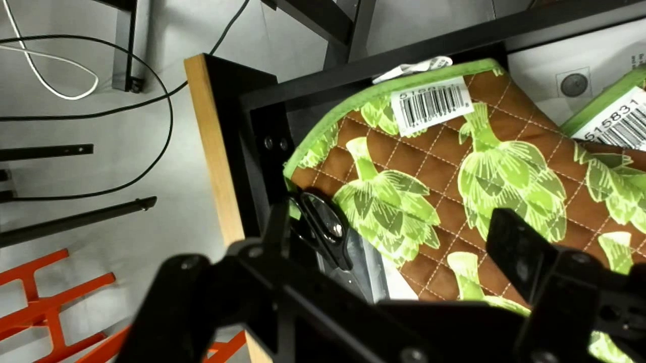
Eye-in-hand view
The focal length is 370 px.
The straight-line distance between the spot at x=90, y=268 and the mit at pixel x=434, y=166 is 5.4 feet.
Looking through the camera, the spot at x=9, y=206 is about 5.2 feet away.
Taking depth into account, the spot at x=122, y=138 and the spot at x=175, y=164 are 0.8 feet apart.
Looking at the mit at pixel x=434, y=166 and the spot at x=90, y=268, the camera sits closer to the mit at pixel x=434, y=166.
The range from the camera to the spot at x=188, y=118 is 4.1 feet.
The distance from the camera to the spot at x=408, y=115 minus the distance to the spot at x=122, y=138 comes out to -3.6 feet.
